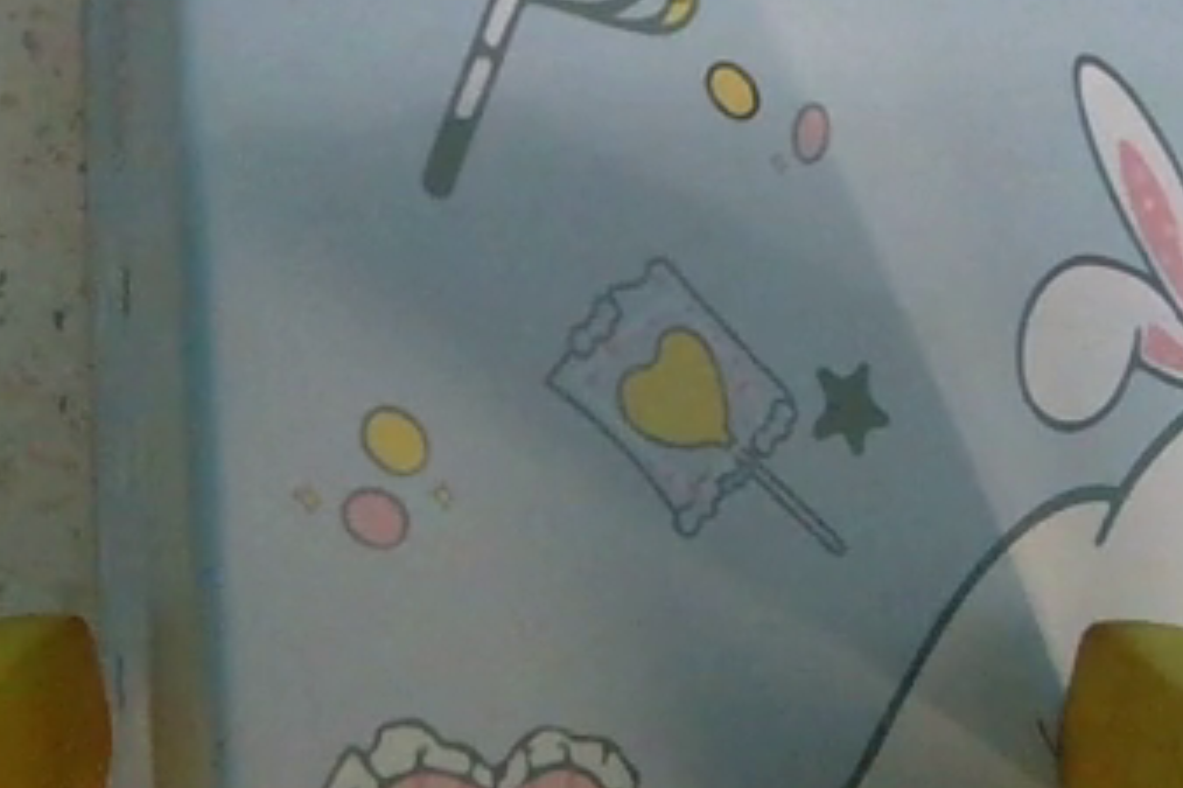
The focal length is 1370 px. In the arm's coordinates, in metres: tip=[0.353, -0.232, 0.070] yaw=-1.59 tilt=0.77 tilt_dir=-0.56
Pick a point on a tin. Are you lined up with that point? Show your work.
Tin: at (841, 236)
Spot straight below the gripper: (578, 695)
Error right in the picture ≈ 0.009 m
Error up in the picture ≈ 0.030 m
Picture right, in the arm's axes = (cos(yaw), sin(yaw)) = (cos(-1.59), sin(-1.59)) = (-0.019, -1.000)
Picture up, in the arm's axes = (-sin(yaw), cos(yaw)) = (1.000, -0.019)
Move = error right · picture right + error up · picture up = 0.009 · (-0.019, -1.000) + 0.030 · (1.000, -0.019) = (0.030, -0.010) m
Target = tip + move = (0.353, -0.232) + (0.030, -0.010) = (0.383, -0.242) m
Length of the move = √(0.030² + (-0.010)²) = 0.032 m
Lined up (within 0.02 m)? 0.032 ≥ 0.02, so no
